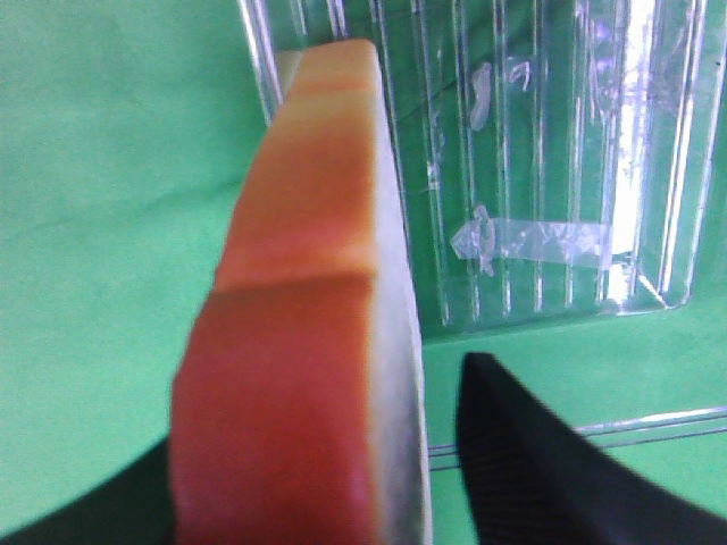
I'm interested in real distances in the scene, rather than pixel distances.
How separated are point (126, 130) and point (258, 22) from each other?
0.051 metres

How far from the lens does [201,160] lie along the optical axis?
0.562 ft

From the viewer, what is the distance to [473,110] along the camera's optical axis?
0.167 metres

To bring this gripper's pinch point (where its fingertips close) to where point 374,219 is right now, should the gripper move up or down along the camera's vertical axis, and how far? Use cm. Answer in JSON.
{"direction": "up", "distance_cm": 3.5}

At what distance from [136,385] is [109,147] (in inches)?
3.68

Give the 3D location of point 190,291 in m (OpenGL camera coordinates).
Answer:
(-0.059, -0.015, -0.193)

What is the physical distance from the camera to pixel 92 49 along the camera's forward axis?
15.5 cm

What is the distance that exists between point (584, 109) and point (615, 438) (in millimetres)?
146

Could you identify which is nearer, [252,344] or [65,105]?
[252,344]

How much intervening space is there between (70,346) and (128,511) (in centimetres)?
15.7

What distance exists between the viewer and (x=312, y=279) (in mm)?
62

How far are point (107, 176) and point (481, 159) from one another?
11.5cm

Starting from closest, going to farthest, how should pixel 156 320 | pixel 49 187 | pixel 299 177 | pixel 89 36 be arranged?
pixel 299 177 → pixel 89 36 → pixel 49 187 → pixel 156 320

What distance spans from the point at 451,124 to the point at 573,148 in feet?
0.129

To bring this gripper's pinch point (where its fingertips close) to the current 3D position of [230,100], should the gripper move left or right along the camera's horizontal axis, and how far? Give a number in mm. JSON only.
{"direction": "left", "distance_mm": 38}

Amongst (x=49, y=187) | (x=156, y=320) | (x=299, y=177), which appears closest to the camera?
(x=299, y=177)

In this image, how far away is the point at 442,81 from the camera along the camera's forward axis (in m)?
0.163

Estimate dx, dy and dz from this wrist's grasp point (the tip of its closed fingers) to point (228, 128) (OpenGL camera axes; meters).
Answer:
(-0.039, 0.067, -0.046)

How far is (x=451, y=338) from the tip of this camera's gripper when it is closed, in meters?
0.094

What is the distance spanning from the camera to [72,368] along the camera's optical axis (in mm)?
207

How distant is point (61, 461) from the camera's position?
229 millimetres

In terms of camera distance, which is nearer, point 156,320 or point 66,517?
point 66,517

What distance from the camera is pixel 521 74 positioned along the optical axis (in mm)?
163

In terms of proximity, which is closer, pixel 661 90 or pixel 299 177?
pixel 299 177

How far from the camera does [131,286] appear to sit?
0.192 metres

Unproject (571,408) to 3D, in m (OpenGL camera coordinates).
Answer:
(0.085, -0.065, -0.229)

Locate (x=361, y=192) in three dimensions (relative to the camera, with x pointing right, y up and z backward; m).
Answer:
(0.000, 0.007, -0.076)
